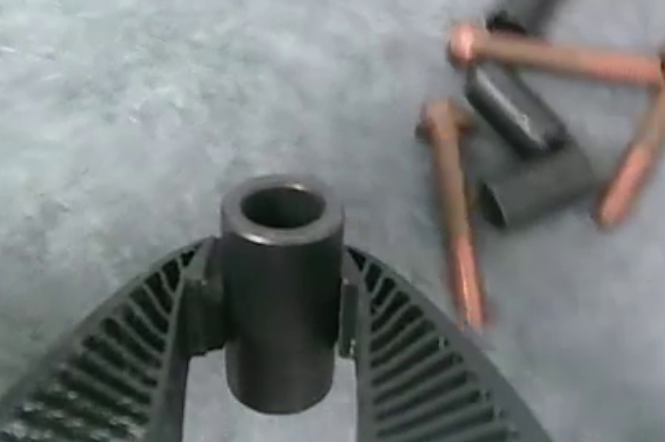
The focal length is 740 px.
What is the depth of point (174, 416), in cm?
9.6
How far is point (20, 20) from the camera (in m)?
0.296
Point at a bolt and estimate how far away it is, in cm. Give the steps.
Location: (446, 120)
Endpoints: (444, 99), (454, 300)
Size in the image = √((454 − 444)² + (300 − 99)²) = 201 px
Physical size ≈ 6.7 cm
Distance from the camera = focal length × physical size / size in the image = 740 × 6.7 / 201 = 24.7 cm
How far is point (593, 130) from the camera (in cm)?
25.8
